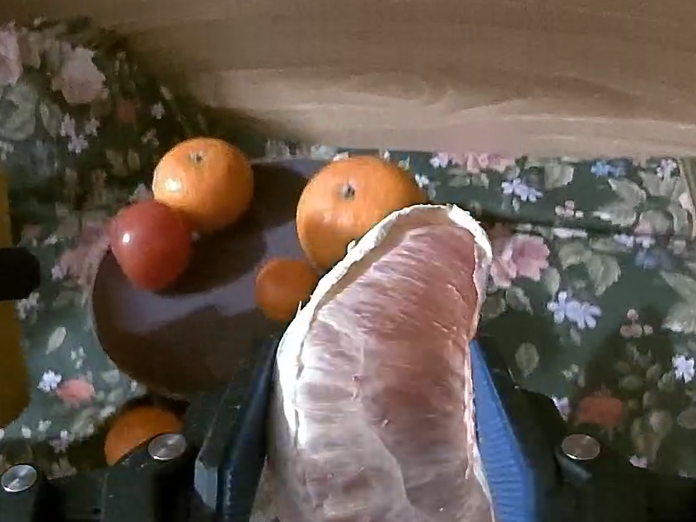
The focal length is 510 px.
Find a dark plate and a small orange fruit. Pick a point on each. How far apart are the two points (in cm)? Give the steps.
Dark plate: pixel (186, 331), depth ~ 25.4 cm
Small orange fruit: pixel (287, 286), depth ~ 24.0 cm
Offset in the image plane ~ 6.3 cm
Depth offset = 25.4 - 24.0 = 1.4 cm
Distance = sqrt(offset in the image plane**2 + depth offset**2) = sqrt(6.3**2 + 1.4**2) = 6.5 cm
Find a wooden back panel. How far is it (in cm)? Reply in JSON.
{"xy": [465, 10], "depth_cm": 32.5}
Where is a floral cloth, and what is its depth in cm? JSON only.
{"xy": [670, 340], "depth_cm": 22.8}
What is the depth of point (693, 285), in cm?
25.4
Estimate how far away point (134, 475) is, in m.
0.067
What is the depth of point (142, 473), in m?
0.067
